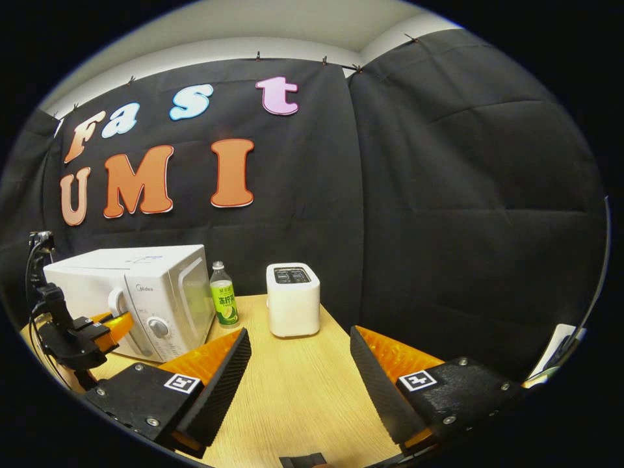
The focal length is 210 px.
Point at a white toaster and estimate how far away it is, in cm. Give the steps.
Location: (292, 299)
Endpoints: (266, 300), (320, 300)
Span in the image = 320 − 266 = 54 px
Actual span ≈ 12.2 cm
Distance from the camera = focal length × actual span / span in the image = 210 × 12.2 / 54 = 47.4 cm
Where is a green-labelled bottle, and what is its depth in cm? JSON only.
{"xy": [223, 296], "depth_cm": 50.1}
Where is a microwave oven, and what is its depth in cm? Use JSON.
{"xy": [141, 292], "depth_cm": 26.9}
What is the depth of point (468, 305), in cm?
46.0
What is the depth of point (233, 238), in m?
0.77
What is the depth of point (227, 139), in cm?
71.6
